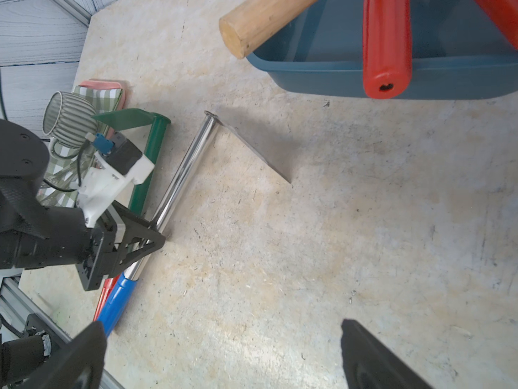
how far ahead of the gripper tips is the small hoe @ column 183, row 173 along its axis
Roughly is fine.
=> Roughly 238 mm.
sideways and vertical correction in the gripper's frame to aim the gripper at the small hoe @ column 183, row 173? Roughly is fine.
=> You'd move 59 mm left and 42 mm down.
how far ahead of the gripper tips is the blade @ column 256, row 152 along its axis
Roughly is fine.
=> Approximately 215 mm.
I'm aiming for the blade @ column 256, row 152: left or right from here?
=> My answer: right.
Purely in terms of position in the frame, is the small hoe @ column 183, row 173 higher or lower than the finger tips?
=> In the frame, the small hoe @ column 183, row 173 appears higher than the finger tips.
